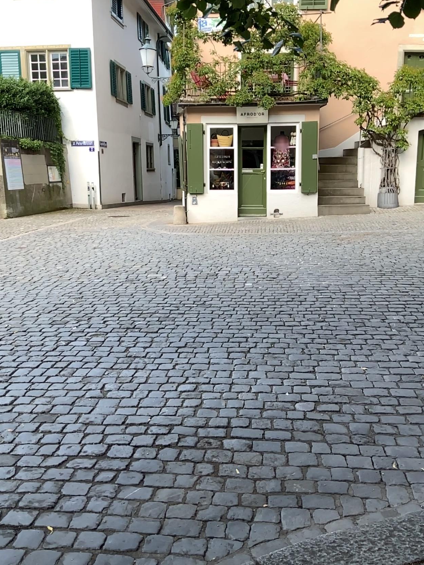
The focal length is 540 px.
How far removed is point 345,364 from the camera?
165 inches

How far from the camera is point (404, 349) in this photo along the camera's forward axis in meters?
4.42

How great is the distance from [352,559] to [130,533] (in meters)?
0.94

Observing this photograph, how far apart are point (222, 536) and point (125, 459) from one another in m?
0.83

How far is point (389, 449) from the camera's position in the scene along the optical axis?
3010mm

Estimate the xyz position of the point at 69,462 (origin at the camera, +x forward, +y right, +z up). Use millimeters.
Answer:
(2973, -766, -964)

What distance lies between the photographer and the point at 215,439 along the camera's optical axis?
319 cm

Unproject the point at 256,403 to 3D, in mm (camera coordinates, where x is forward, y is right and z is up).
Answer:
(3617, 291, -798)

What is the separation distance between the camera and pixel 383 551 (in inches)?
82.4

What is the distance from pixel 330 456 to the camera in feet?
9.72

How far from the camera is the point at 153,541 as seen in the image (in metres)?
2.34

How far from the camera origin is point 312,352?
176 inches

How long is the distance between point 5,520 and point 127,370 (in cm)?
179

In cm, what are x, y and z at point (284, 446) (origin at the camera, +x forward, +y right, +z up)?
(309, 41, -93)

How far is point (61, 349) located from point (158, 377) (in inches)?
44.6

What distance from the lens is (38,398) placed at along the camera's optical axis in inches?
149
